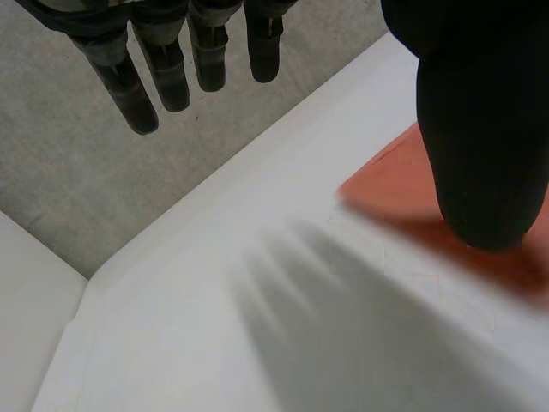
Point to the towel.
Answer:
[403, 185]

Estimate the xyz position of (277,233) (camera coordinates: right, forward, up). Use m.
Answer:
(0.002, 0.320, -0.024)

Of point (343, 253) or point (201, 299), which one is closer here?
point (343, 253)

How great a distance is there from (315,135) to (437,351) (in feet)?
1.168

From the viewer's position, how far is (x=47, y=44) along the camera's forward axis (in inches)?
20.83

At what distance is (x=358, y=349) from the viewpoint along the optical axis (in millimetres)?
182

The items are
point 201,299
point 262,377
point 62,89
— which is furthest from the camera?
point 62,89

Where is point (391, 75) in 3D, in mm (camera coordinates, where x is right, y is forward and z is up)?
(162, 467, 185)

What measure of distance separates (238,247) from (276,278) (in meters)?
0.088

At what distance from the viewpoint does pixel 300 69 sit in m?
0.670

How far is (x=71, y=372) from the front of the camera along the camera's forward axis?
0.356 metres

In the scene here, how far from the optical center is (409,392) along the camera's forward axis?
0.150 meters

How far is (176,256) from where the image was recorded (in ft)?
1.430

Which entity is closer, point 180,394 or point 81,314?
point 180,394

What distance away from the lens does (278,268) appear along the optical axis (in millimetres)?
278

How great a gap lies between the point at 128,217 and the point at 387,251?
1.808 ft

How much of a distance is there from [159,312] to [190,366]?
0.106 meters

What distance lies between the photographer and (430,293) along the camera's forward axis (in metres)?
0.181
